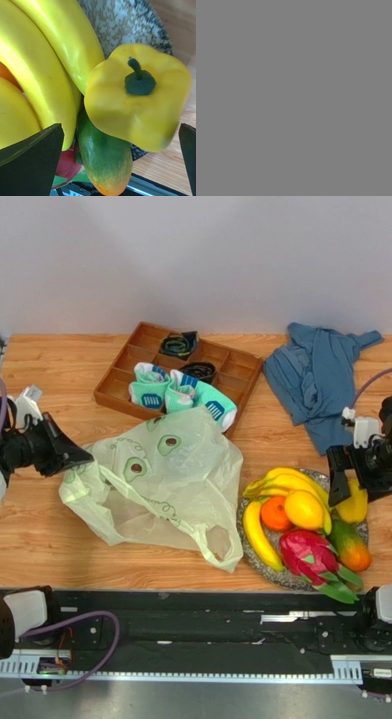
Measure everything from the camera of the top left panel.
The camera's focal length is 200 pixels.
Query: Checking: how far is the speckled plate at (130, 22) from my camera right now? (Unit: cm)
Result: 16.1 cm
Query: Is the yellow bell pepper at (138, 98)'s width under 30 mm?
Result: no
